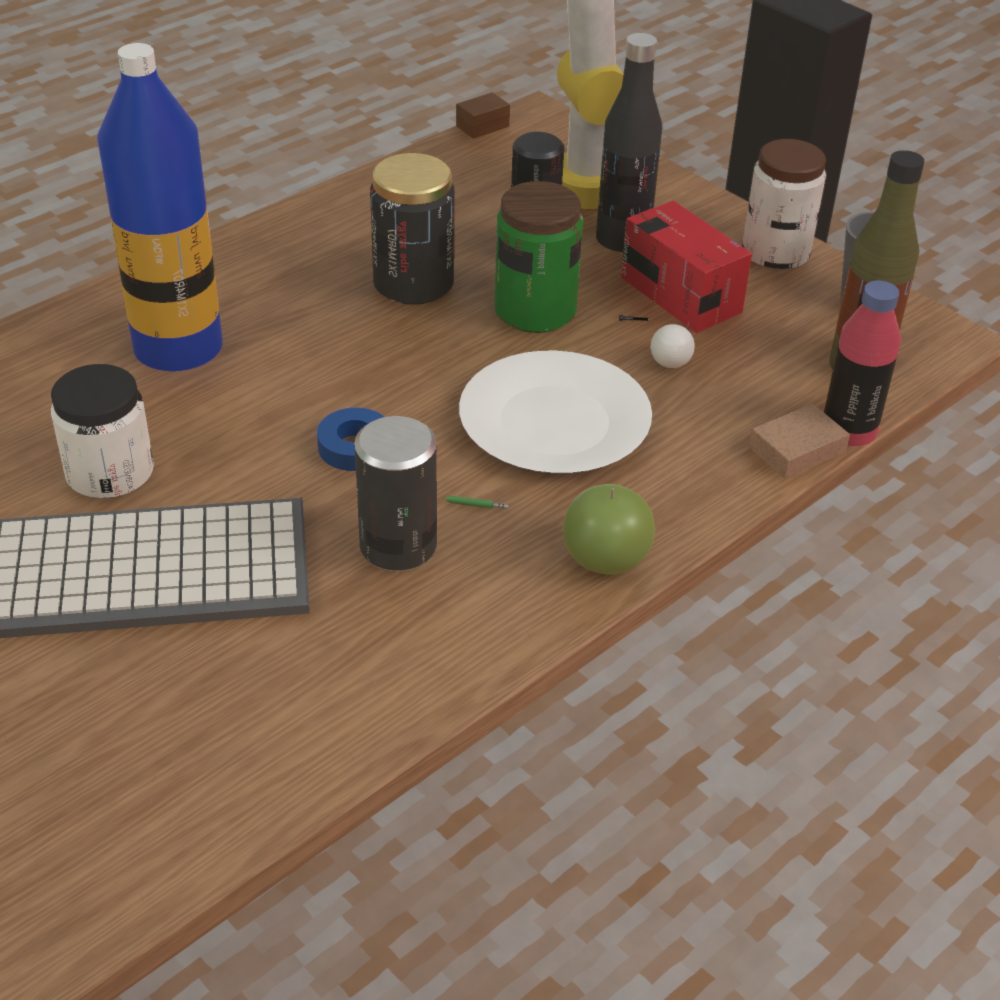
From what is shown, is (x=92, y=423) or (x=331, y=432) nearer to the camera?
(x=92, y=423)

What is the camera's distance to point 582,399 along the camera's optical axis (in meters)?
1.459

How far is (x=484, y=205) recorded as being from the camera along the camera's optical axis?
5.636 feet

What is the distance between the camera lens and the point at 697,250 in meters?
1.527

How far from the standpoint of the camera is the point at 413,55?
373.0 centimetres

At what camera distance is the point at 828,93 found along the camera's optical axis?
9.117 feet

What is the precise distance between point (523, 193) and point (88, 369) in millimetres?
456

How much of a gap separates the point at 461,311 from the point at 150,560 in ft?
1.514

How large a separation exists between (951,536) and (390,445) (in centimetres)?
154.4

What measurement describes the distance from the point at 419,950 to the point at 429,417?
0.812 meters

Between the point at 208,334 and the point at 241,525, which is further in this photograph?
the point at 208,334

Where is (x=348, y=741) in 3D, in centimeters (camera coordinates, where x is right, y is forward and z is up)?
(-11.5, 115.3, -18.3)

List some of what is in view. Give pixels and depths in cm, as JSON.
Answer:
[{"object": "keyboard", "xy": [152, 567], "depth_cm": 125.9}, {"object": "bottle", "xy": [159, 219], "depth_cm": 136.6}]

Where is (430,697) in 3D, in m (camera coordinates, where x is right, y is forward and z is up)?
(-0.054, 1.187, -0.154)

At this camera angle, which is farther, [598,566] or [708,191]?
[708,191]

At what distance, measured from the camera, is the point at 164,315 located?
143.5 centimetres

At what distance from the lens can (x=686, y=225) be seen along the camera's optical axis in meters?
1.561

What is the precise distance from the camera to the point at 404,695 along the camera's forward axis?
1188 millimetres
